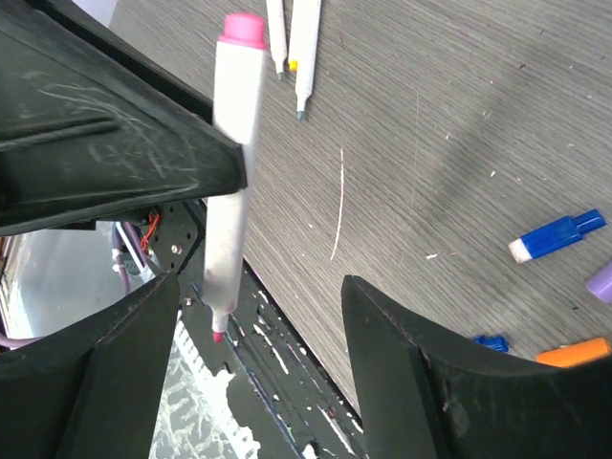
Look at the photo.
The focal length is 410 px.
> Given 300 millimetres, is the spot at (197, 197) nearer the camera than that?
Yes.
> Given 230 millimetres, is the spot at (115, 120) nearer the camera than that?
Yes.
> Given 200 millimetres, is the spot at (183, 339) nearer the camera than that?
No.
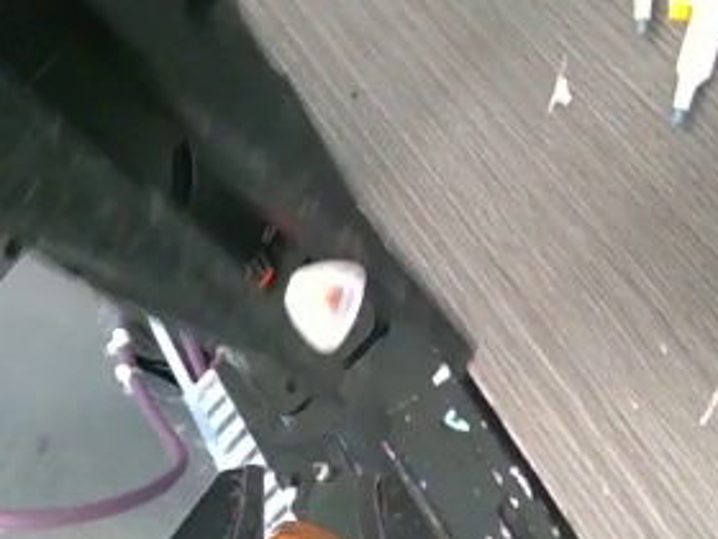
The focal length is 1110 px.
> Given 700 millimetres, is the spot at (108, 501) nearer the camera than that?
Yes.
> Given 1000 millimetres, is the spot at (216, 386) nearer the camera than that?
Yes.
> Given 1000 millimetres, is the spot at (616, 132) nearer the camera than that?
Yes.
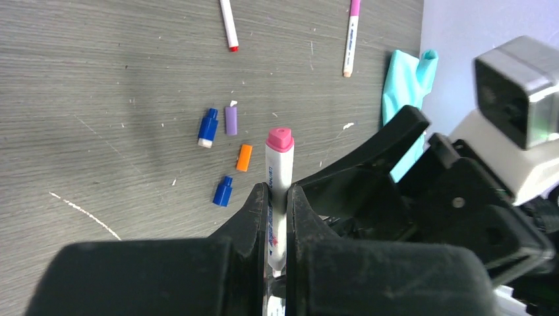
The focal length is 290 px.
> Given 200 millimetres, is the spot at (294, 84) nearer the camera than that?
No.
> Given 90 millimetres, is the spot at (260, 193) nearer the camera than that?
No.
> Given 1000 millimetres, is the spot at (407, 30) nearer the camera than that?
Yes.
